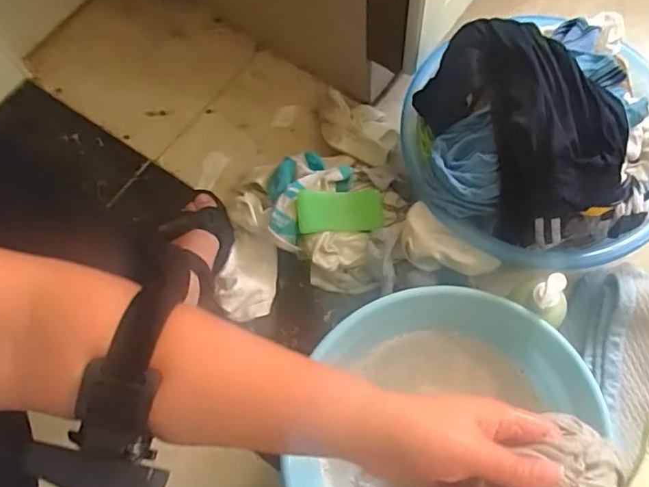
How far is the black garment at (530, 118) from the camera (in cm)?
59.7
